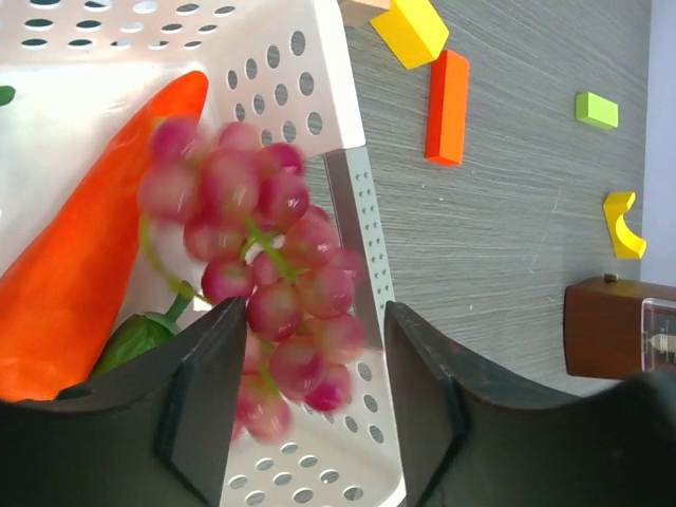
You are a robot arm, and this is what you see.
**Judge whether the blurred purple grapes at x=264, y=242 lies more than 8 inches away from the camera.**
No.

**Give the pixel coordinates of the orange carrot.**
x=75, y=264

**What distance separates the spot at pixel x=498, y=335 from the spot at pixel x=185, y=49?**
13 inches.

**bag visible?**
No.

